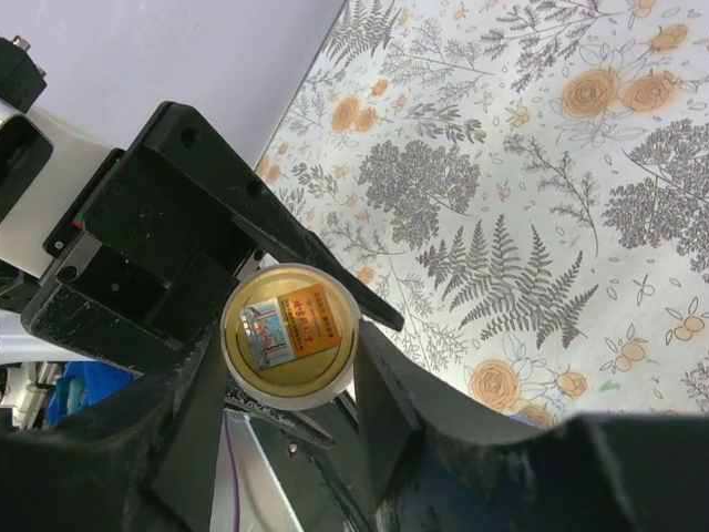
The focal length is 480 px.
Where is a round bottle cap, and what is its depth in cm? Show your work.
Position in the image: (289, 324)
Endpoints: (290, 264), (290, 409)
Apparent size = 409 - 264 = 145 px
Real size ~ 4.2 cm
Depth = focal length * real size / apparent size = 480 * 4.2 / 145 = 13.9 cm
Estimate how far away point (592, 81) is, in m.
0.37
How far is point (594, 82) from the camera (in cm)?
36.6
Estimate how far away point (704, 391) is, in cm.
27.9
